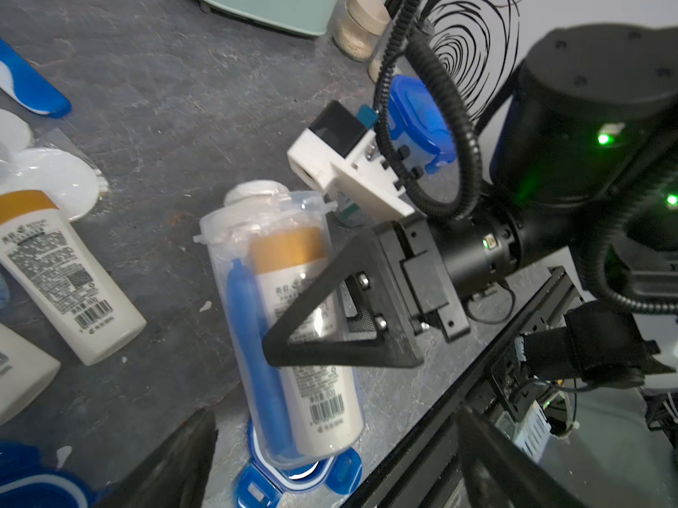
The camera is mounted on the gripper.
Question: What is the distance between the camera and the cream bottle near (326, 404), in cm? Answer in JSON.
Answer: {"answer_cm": 15}

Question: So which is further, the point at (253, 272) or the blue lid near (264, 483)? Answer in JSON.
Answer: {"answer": "blue lid near (264, 483)"}

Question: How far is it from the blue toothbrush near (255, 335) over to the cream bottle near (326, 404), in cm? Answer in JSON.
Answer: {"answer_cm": 5}

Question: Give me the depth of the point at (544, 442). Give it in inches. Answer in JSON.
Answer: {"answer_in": 15}

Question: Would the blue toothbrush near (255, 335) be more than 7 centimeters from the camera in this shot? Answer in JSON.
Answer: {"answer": true}

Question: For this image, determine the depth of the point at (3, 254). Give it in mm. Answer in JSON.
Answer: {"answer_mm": 174}

